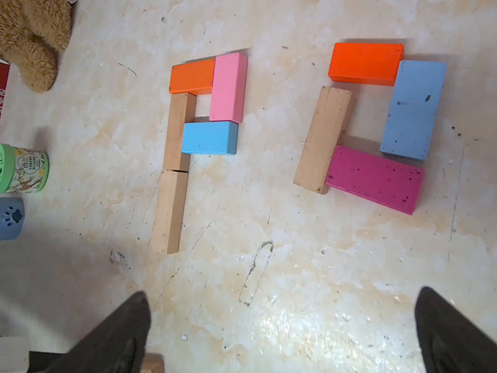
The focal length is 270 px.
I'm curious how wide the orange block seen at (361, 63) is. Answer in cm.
Probably around 2.8 centimetres.
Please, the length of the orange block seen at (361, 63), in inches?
Roughly 1.9 inches.
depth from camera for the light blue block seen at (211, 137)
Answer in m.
It's about 0.255 metres away.
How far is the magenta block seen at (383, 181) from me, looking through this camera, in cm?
About 18.1 centimetres from the camera.
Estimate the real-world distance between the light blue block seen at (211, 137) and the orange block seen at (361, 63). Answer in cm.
Just about 14.3 centimetres.
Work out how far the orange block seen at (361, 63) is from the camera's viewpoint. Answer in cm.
It's about 20.0 centimetres away.
